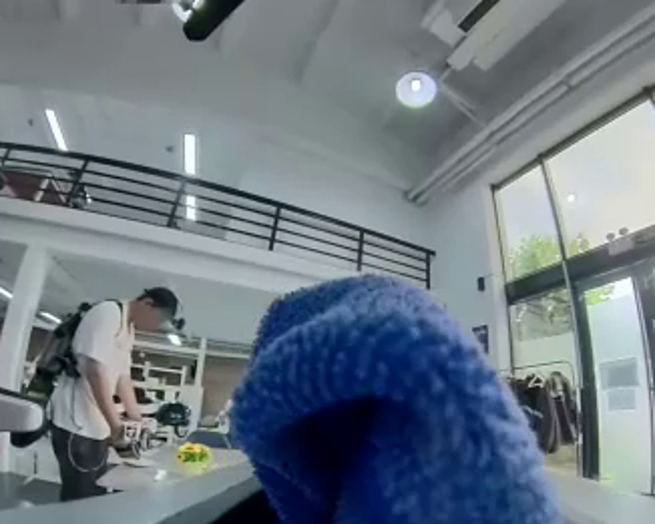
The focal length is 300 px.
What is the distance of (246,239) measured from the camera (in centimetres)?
394.8

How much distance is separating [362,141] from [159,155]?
378.9 cm

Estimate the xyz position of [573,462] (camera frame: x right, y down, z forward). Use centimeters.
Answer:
(239.3, 194.4, 196.8)

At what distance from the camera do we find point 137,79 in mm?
4081

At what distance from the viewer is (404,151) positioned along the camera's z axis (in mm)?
5344

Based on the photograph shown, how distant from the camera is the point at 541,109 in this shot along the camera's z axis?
315.1 centimetres

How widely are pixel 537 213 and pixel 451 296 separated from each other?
168.3 centimetres

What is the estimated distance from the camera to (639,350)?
1.838 m

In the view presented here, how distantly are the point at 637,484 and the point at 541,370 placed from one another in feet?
4.980

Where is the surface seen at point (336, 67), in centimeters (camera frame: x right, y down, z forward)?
(5.2, -302.3, 445.1)

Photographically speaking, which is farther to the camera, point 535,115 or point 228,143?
point 228,143

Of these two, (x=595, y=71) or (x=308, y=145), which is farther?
(x=308, y=145)

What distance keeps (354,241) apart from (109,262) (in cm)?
306.3

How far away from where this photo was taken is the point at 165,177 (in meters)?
3.651

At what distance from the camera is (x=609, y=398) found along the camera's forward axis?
196.5 cm

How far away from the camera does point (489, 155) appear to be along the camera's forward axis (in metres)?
3.946

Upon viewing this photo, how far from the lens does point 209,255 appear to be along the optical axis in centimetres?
332.8

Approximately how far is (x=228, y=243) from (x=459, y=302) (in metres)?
3.108

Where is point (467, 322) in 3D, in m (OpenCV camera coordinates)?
(1.874, 0.786, 3.748)

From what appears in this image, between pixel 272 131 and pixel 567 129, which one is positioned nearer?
pixel 567 129

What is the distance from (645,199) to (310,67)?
481.3 cm
